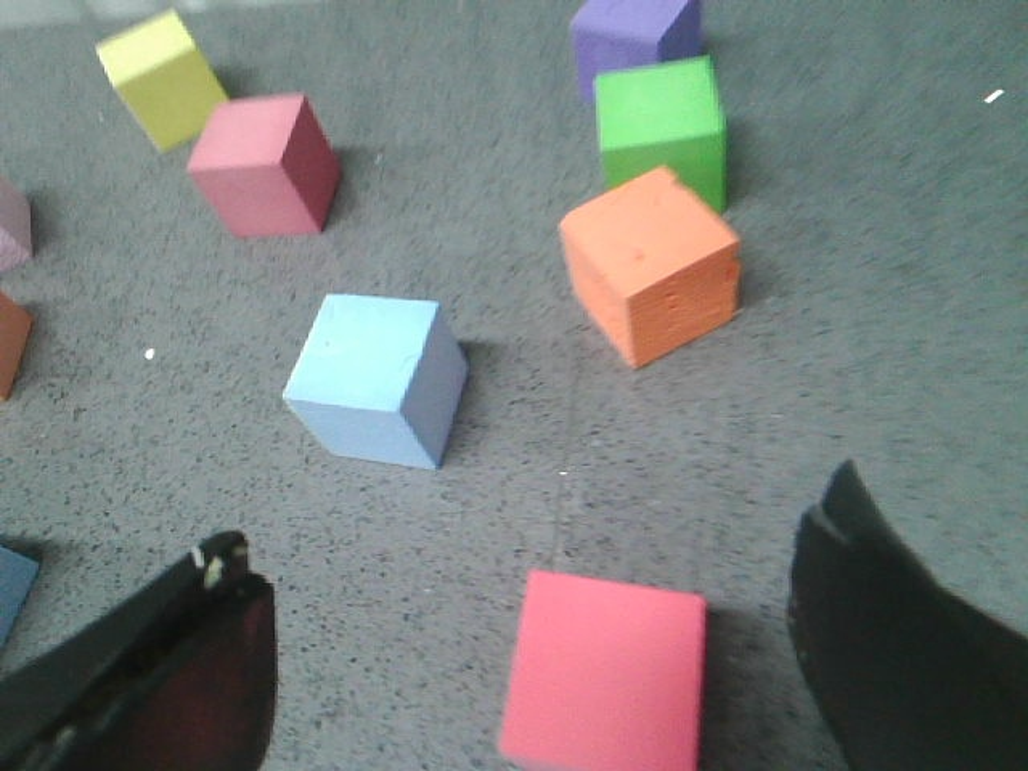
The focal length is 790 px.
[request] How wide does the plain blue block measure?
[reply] Probably around 3.3 inches.
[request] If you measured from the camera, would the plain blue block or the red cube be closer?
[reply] The nearer one is the red cube.
